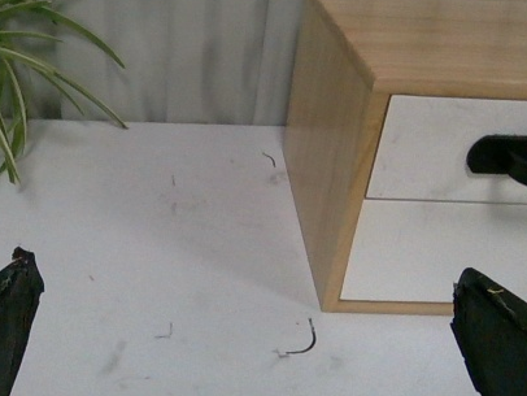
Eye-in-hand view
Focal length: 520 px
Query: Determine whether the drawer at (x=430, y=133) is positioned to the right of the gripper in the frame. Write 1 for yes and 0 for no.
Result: 1
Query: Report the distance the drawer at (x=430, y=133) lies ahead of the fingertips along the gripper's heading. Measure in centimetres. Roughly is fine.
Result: 22
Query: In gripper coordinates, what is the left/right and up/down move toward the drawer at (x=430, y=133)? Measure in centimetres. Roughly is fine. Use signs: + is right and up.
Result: (15, -9)
